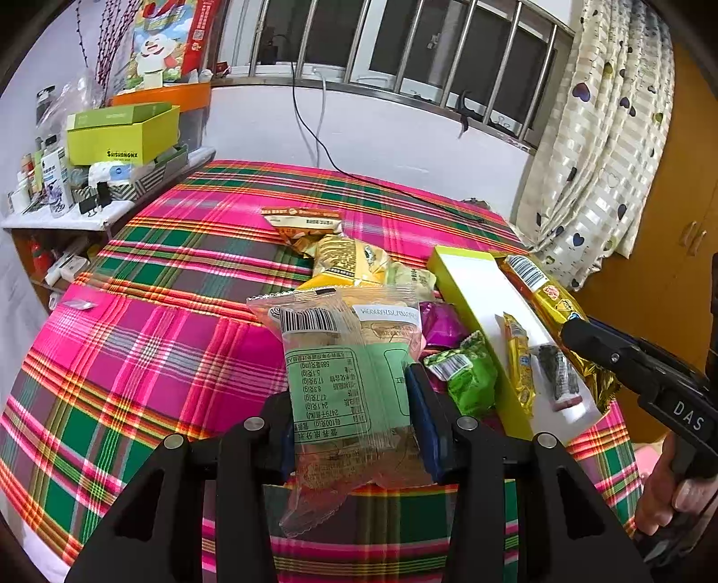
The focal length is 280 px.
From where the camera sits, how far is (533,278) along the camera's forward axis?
5.88 inches

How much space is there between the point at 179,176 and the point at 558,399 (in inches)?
32.28

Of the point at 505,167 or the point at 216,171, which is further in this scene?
the point at 505,167

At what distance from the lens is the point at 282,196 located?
447 mm

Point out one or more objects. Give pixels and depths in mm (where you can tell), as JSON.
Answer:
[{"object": "yellow bag", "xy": [350, 265], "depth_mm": 252}, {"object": "small wrapper", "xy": [79, 305]}, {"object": "plaid cloth", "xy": [157, 341], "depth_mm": 202}, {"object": "orange packet", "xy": [301, 224], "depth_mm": 273}, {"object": "lime box", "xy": [121, 139]}, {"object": "curtain", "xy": [597, 148]}]

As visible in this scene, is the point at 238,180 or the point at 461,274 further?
the point at 238,180

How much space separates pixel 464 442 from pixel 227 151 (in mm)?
917

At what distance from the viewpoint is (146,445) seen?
0.14m

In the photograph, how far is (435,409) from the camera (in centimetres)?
8.4

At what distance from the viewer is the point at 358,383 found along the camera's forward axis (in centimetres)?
9.3

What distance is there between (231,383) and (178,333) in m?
0.07

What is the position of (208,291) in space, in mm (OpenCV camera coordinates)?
(-154, -10, 258)

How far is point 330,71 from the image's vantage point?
0.59 metres

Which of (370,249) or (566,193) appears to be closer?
(370,249)

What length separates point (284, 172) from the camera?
0.54 meters

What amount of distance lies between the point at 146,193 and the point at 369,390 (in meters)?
0.59

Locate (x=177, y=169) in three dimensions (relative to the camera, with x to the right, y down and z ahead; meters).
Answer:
(-0.426, -0.311, 0.496)

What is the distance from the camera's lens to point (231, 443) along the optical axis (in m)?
0.07
